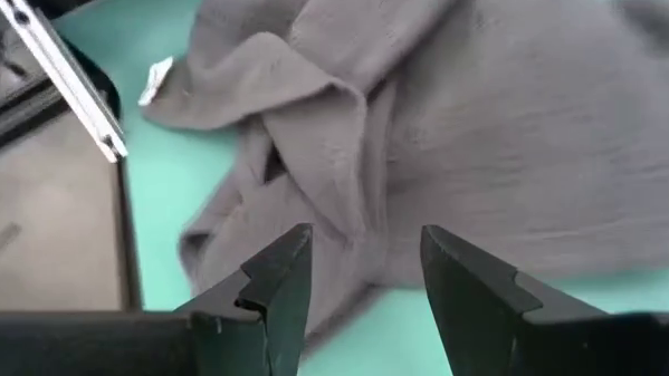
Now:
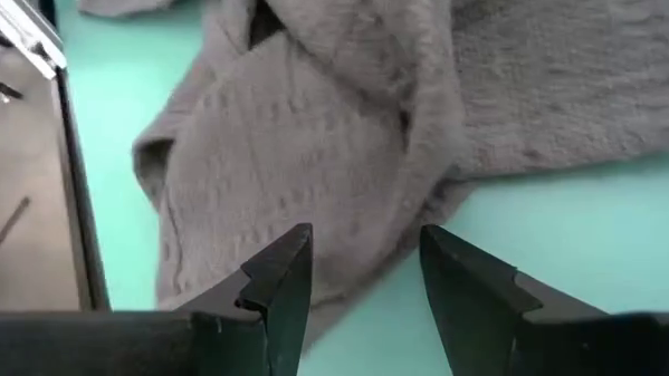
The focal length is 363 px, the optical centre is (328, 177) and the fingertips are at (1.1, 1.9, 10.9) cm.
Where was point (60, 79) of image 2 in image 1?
[120, 165]
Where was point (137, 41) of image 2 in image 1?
[184, 148]
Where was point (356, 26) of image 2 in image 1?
[329, 186]
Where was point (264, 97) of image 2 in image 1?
[272, 219]
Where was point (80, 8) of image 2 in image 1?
[143, 113]
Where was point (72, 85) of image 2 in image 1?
[130, 171]
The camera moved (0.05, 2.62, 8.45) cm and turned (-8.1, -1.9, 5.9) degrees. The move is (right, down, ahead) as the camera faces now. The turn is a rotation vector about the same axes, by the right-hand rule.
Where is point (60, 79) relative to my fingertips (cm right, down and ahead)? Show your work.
Same point in image 1: (120, 165)
Lens distortion: small
Without the rotation = (120, 165) rotated by (8.1, 1.9, -5.9) degrees = (131, 135)
Parallax in x = 131 − 60 = 71 px
Pixels from centre = 131 − 328 = -197 px
Depth = (focal length × move right − pixels from centre × move ahead) / parallax = (363 × 0.05 − (-197) × 8.45) / 71 = (18.15 − (-1664.65)) / 71 = 1682.8 / 71 = 23.7 cm
Right of the camera ≈ -17.7 cm
Down from the camera ≈ -6.5 cm
From the fingertips = (right, down, depth) − fingertips = (-17.7, -6.5, 23.7) − (1.1, 1.9, 10.9) = (-18.8, -8.4, 12.8) cm
Would closing now pinch that exact spot? no
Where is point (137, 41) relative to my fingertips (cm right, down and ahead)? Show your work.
Same point in image 1: (184, 148)
Lens distortion: small
Without the rotation = (184, 148) rotated by (8.1, 1.9, -5.9) degrees = (190, 111)
Parallax in y = 111 − 41 = 70 px
Pixels from centre = 111 − 177 = -66 px
Depth = (focal length × move down − pixels from centre × move ahead) / parallax = (363 × 2.62 − (-66) × 8.45) / 70 = (951.06 − (-557.7)) / 70 = 1508.76 / 70 = 21.6 cm
Right of the camera ≈ -11.5 cm
Down from the camera ≈ -8.2 cm
From the fingertips = (right, down, depth) − fingertips = (-11.5, -8.2, 21.6) − (1.1, 1.9, 10.9) = (-12.6, -10.1, 10.7) cm
Would closing now pinch that exact spot? no
